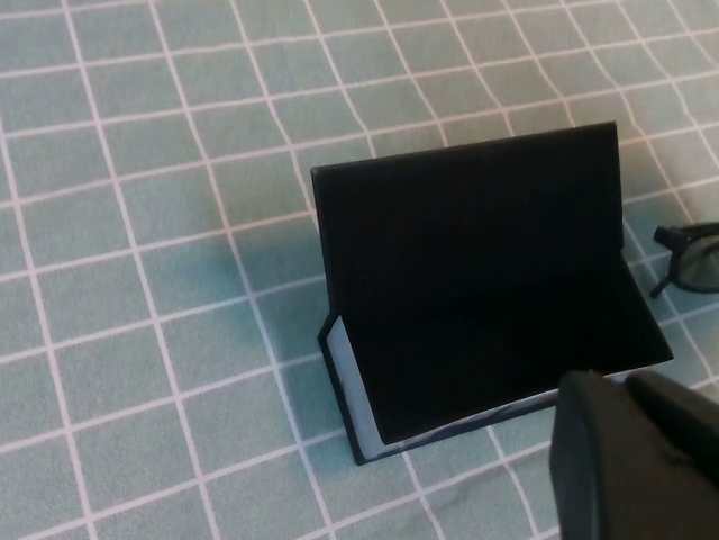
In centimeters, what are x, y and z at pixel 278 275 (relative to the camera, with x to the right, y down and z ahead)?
(-4.1, -0.2, 36.3)

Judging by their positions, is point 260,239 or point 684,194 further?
point 684,194

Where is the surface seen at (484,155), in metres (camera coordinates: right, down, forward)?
(0.061, -0.058, 0.320)

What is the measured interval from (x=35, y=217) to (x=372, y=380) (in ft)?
0.64

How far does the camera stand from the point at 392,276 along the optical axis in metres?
0.32

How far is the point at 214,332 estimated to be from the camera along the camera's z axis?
34.2cm

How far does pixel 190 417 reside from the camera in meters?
0.32

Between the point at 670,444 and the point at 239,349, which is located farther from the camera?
the point at 239,349

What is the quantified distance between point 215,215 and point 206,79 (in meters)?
0.10

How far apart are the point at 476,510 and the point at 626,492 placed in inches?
10.57

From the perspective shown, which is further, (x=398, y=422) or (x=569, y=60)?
(x=569, y=60)

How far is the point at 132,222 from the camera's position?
0.36m

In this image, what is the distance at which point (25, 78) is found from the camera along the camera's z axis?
38.8 cm

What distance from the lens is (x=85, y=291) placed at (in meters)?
0.34

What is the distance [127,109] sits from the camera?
0.39 meters

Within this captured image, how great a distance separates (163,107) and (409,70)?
15.8cm

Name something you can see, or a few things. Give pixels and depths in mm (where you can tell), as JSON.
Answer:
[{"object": "open case", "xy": [482, 271], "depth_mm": 328}, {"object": "glasses", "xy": [692, 252]}]

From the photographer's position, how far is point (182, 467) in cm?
31.2
